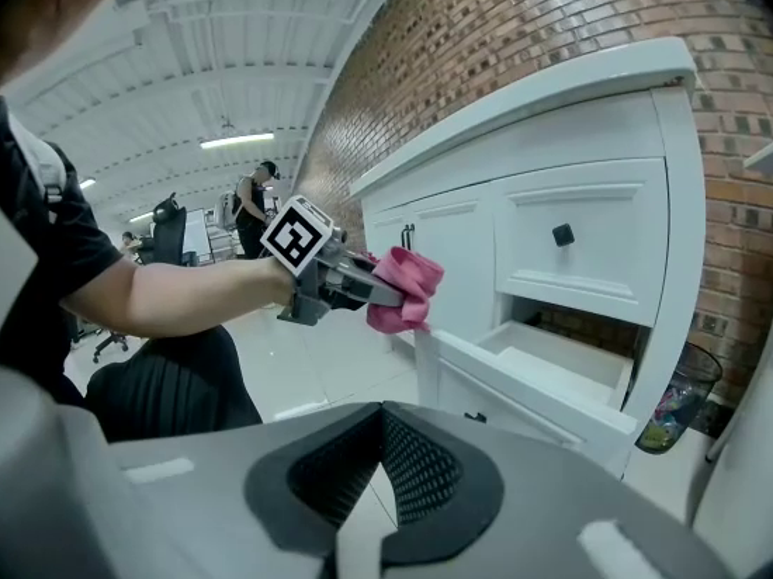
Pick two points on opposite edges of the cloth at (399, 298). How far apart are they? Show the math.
Physical size ≈ 11.2 cm
Edges: (390, 333), (413, 252)
Size in the image = √((413 − 390)² + (333 − 252)²) = 84 px
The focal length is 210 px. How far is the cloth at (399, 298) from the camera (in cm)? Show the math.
Depth = focal length × physical size / size in the image = 210 × 11.2 / 84 = 28.0 cm
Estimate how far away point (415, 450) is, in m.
0.075
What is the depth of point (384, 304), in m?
0.274
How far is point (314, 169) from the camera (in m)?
3.293
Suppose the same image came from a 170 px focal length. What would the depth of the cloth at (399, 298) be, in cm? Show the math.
Depth = focal length × physical size / size in the image = 170 × 11.2 / 84 = 22.7 cm
